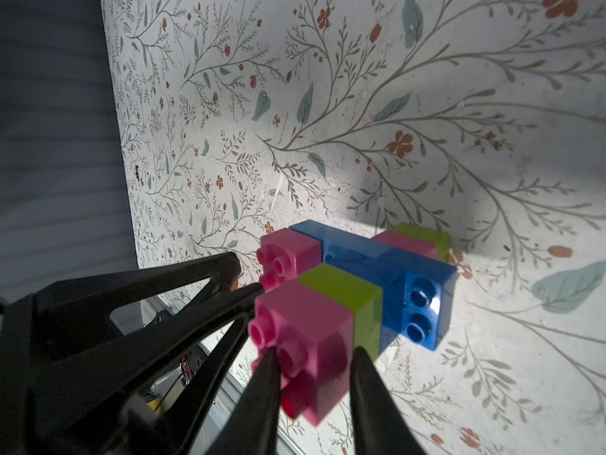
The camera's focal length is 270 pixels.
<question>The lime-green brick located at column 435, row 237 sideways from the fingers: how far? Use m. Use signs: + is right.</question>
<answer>+0.067</answer>
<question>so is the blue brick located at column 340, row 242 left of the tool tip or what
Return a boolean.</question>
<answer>False</answer>
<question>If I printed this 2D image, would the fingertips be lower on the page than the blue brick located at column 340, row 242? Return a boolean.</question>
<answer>True</answer>
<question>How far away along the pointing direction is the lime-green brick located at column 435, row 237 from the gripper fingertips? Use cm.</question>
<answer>7.4</answer>
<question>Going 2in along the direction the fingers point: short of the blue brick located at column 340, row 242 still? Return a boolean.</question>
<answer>True</answer>
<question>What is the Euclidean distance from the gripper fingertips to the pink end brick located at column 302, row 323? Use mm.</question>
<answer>18</answer>
